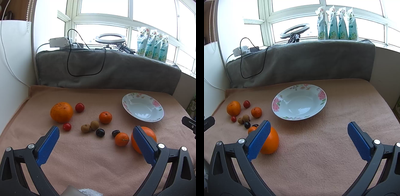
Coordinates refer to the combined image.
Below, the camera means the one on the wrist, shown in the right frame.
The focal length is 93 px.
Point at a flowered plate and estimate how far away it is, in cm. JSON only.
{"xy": [299, 101], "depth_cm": 32.4}
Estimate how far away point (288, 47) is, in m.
0.335
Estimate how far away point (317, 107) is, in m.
0.270
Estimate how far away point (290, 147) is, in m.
0.189
